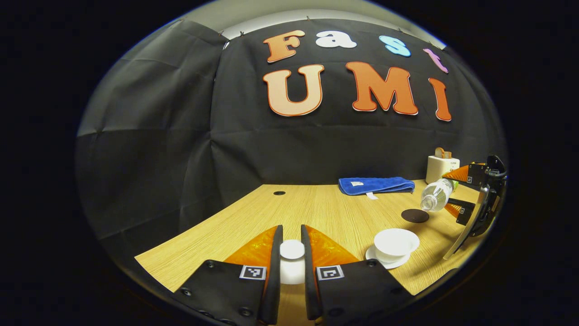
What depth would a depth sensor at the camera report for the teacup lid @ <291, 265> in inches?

3.4 inches

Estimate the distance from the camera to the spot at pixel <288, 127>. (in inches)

28.0 inches

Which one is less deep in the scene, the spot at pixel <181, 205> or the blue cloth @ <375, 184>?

the spot at pixel <181, 205>

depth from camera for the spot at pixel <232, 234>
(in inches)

12.0 inches

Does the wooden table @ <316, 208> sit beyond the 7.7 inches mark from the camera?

yep

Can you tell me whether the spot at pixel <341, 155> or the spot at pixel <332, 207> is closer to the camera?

the spot at pixel <332, 207>

